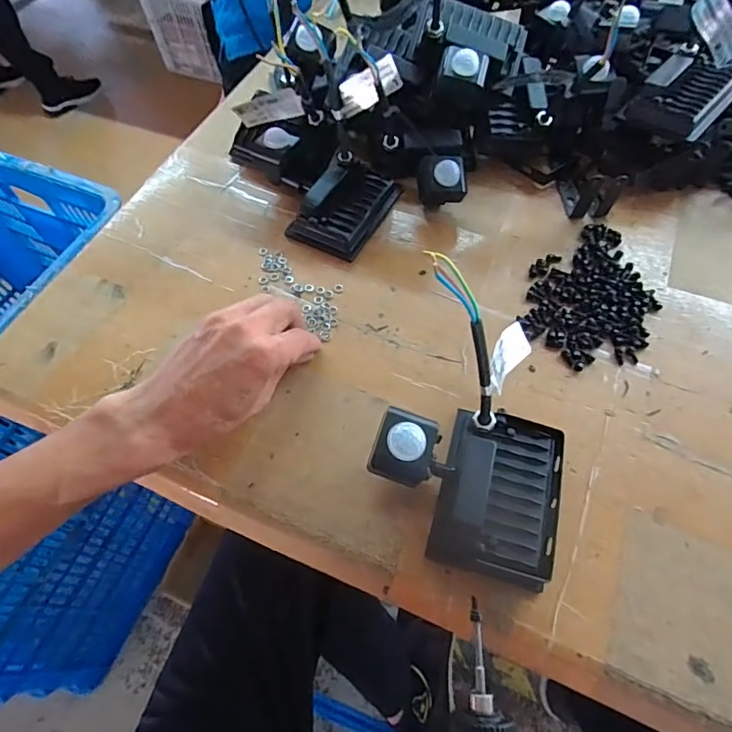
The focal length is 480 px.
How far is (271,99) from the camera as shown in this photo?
1.403 feet

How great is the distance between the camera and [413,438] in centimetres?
28.6

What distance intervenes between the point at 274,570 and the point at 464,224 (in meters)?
0.403

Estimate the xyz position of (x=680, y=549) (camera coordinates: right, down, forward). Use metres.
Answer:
(0.204, 0.119, 0.309)

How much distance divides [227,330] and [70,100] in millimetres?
2225

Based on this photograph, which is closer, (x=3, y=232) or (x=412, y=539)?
(x=412, y=539)

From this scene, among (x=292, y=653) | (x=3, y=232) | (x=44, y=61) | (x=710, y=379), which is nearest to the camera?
(x=710, y=379)

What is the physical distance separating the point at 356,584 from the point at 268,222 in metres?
0.336

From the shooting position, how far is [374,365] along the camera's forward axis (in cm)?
38.3

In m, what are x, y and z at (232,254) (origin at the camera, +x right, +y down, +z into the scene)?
(-0.126, -0.106, 0.450)

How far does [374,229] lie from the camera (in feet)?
1.498

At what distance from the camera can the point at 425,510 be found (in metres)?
0.323

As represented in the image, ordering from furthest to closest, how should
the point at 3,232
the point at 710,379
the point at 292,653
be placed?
the point at 3,232 > the point at 292,653 > the point at 710,379

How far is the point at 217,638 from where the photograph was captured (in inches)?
18.49

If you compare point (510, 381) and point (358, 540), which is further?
point (510, 381)

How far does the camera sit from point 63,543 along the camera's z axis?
0.724 m

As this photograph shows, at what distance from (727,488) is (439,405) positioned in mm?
202

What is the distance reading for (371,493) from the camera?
331 millimetres

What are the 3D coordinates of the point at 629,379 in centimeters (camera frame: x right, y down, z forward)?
(20.5, 1.1, 37.1)

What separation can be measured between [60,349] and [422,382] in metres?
0.299

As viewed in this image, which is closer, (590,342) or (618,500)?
(618,500)

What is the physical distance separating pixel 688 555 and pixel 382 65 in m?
0.427

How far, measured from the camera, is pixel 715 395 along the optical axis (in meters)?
0.360
